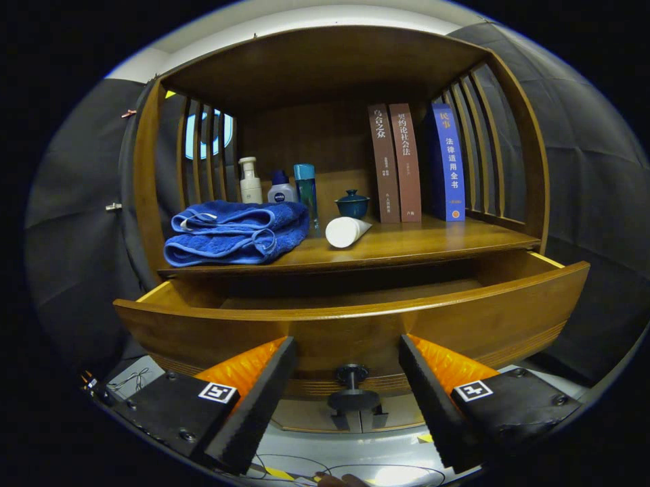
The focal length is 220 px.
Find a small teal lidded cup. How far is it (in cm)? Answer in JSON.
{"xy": [352, 203], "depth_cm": 42.2}
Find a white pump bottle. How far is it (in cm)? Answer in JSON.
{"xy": [250, 181], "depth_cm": 40.2}
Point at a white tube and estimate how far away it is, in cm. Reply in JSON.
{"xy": [347, 231], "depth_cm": 25.2}
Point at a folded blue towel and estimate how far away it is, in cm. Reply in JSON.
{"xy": [235, 231], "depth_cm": 22.8}
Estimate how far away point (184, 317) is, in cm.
13.0
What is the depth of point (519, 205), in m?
0.661
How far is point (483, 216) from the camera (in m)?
0.348
